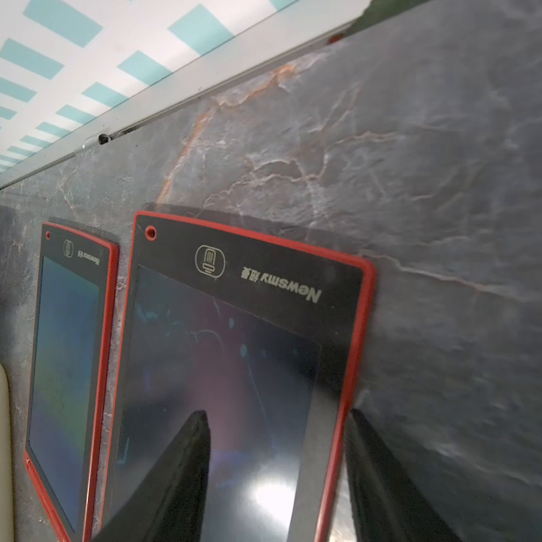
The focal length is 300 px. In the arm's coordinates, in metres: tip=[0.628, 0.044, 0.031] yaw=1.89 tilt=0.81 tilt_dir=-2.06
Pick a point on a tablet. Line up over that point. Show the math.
Tablet: pixel (76, 258)
Going straight down, the gripper lands at: (304, 421)
Gap right in the image: about -0.198 m
Gap up in the image: about 0.063 m
Image right, in the arm's axes = (cos(yaw), sin(yaw)) = (cos(1.89), sin(1.89)) = (-0.314, 0.949)
Image up, in the arm's axes = (-sin(yaw), cos(yaw)) = (-0.949, -0.314)
Move = gap right * image right + gap up * image up = -0.198 * (-0.314, 0.949) + 0.063 * (-0.949, -0.314) = (0.002, -0.208) m
Target = tip + move = (0.628, 0.044) + (0.002, -0.208) = (0.630, -0.164) m
Length of the move = sqrt(0.002^2 + (-0.208)^2) = 0.208 m
Lined up already (within 0.02 m)? 0.208 >= 0.02, so no
